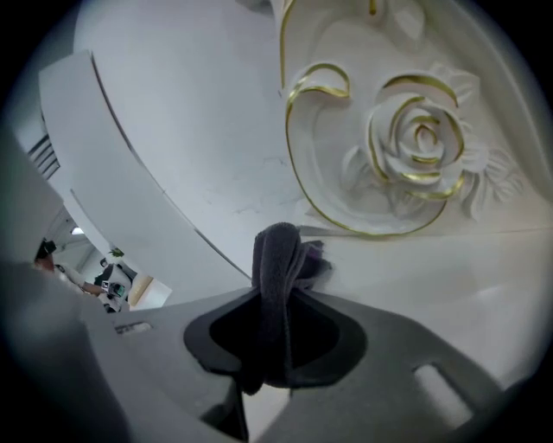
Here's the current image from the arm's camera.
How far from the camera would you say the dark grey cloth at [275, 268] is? 10.1cm.
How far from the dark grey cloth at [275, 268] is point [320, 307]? 4.5cm.
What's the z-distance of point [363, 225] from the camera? 10.7cm.
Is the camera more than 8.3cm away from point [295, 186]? Yes.
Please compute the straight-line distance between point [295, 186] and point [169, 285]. 56.9cm.
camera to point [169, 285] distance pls 38.6cm.
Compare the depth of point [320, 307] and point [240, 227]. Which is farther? Point [240, 227].
